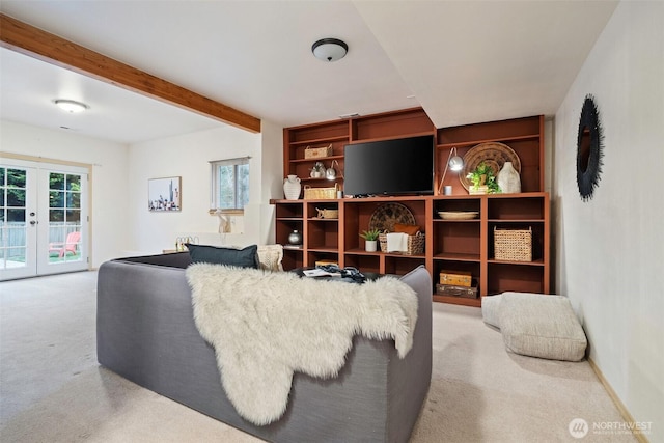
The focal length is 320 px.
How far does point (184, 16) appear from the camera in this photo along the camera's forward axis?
87.4 inches

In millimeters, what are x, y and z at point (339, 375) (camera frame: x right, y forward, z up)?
(29, 1213, -580)

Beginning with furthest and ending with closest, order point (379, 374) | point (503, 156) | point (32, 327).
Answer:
point (503, 156), point (32, 327), point (379, 374)

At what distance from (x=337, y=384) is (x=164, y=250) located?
5.32 metres

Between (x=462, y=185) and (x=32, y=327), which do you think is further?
(x=462, y=185)

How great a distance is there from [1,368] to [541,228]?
4.87m

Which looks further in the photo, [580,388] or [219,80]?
[219,80]

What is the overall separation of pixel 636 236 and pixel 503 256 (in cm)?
203

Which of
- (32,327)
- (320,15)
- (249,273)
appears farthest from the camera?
(32,327)

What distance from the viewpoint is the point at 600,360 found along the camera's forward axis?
1958mm

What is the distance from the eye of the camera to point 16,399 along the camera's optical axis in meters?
1.74

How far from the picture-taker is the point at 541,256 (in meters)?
3.64

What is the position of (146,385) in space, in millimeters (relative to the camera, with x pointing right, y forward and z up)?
(-1057, 1834, -936)

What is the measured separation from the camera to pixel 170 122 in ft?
16.0

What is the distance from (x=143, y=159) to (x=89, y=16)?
435 centimetres

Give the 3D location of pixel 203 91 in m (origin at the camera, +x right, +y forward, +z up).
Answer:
(-1.42, 3.55, 1.43)

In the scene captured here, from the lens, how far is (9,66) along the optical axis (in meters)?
3.03

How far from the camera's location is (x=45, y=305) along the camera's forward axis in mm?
3553

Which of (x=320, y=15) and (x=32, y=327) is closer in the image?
(x=320, y=15)

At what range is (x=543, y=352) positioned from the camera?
223 cm

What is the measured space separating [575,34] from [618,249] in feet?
4.24

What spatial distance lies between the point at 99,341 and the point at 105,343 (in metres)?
0.08

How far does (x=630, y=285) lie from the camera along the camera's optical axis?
1536 mm
